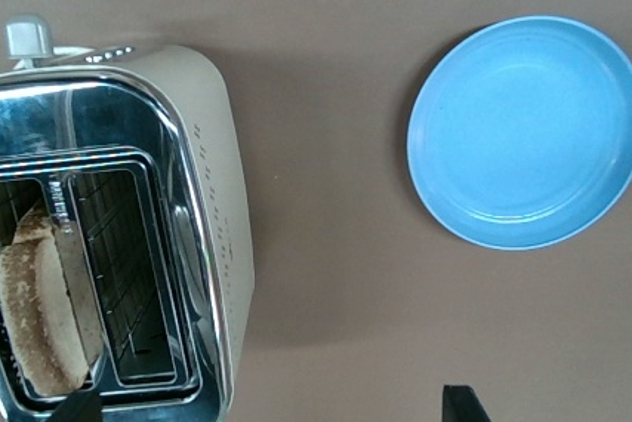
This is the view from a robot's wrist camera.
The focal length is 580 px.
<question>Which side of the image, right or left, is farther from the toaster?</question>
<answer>right</answer>
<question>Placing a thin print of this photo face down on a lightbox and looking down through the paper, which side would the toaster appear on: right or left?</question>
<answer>right</answer>
